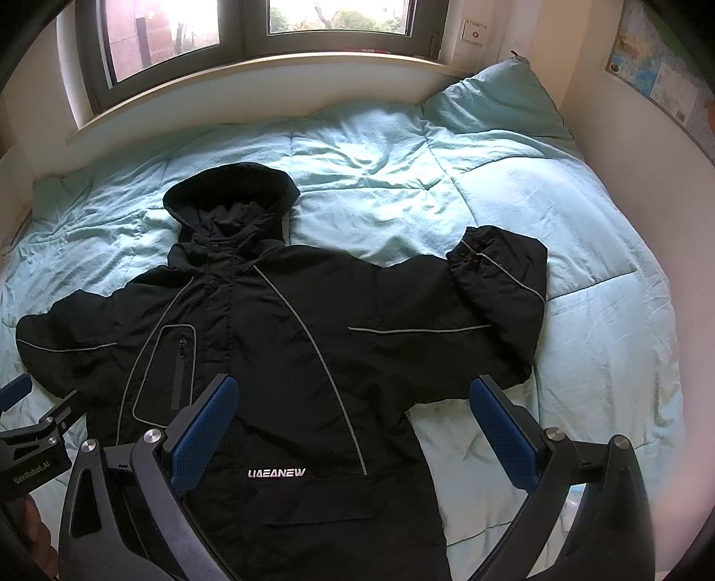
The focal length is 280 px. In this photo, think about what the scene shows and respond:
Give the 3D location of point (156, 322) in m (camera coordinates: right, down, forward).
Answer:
(-0.344, 0.035, 0.377)

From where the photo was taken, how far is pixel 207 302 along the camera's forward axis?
40.3 centimetres

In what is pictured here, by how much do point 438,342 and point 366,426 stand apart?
148mm

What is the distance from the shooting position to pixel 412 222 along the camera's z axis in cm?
52.0

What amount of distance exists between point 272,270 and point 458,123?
2.103 ft

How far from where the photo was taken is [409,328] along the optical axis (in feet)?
1.24

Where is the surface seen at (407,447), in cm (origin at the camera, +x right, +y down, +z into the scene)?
(5.9, 17.8, 30.0)

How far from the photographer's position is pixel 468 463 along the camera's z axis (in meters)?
0.30

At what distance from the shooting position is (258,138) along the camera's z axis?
614mm

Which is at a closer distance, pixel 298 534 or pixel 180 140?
pixel 298 534

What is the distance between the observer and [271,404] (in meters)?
0.33

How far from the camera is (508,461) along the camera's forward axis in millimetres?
79

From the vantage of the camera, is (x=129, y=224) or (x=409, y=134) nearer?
(x=129, y=224)

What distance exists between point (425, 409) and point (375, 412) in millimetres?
68

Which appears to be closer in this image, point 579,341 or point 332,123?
point 579,341

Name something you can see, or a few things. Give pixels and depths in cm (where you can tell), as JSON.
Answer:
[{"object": "black hooded jacket", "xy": [286, 339], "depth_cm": 37.9}, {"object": "pillow", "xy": [496, 103], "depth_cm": 52.0}, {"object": "light blue duvet", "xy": [514, 188], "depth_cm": 46.7}, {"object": "map", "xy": [661, 76]}]

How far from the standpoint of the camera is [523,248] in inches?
15.00

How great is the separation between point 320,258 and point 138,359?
1.178 feet
